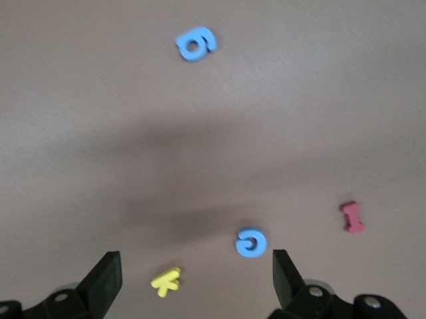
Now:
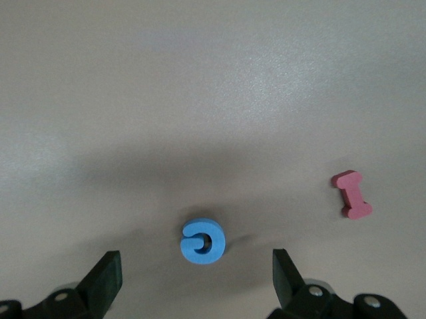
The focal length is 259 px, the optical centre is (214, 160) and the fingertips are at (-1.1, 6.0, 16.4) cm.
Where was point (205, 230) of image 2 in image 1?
[253, 234]
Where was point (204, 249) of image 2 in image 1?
[252, 248]
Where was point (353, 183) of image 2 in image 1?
[354, 210]
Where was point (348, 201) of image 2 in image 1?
[349, 221]
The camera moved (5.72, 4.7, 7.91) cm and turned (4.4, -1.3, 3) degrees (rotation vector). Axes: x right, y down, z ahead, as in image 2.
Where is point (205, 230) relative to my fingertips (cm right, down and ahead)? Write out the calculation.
In image 1: (253, 234)
Lens distortion: small
Without the rotation = (253, 234) rotated by (-4.4, 1.3, -3) degrees = (265, 254)
Disparity in x = 265 − 205 = 60 px
Pixels from centre = 265 − 214 = 51 px
Depth = (focal length × move right − pixels from centre × move ahead) ÷ disparity = (259 × 5.72 − 51 × 7.91) ÷ 60 = (1481.48 − 403.41) ÷ 60 = 1078.07 ÷ 60 = 18.0 cm
Right of the camera = (x − centre x) × depth ÷ focal length = (205 − 214) × 18.0 ÷ 259 = -0.6 cm
Down from the camera = (y − centre y) × depth ÷ focal length = (230 − 160) × 18.0 ÷ 259 = 4.9 cm
Offset = (right, down, depth) − fingertips = (-0.6, 4.9, 18.0) − (-1.1, 6.0, 16.4) = (0.5, -1.1, 1.6) cm
Would closing now pinch that exact spot? no
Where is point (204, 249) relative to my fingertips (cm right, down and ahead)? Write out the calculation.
In image 1: (252, 248)
Lens distortion: small
Without the rotation = (252, 248) rotated by (-4.4, 1.3, -3) degrees = (264, 269)
Disparity in x = 264 − 204 = 60 px
Pixels from centre = 264 − 214 = 50 px
Depth = (focal length × move right − pixels from centre × move ahead) ÷ disparity = (259 × 5.72 − 50 × 7.91) ÷ 60 = (1481.48 − 395.5) ÷ 60 = 1085.98 ÷ 60 = 18.1 cm
Right of the camera = (x − centre x) × depth ÷ focal length = (204 − 214) × 18.1 ÷ 259 = -0.7 cm
Down from the camera = (y − centre y) × depth ÷ focal length = (249 − 160) × 18.1 ÷ 259 = 6.2 cm
Offset = (right, down, depth) − fingertips = (-0.7, 6.2, 18.1) − (-1.1, 6.0, 16.4) = (0.4, 0.2, 1.7) cm
Would closing now pinch that exact spot? no
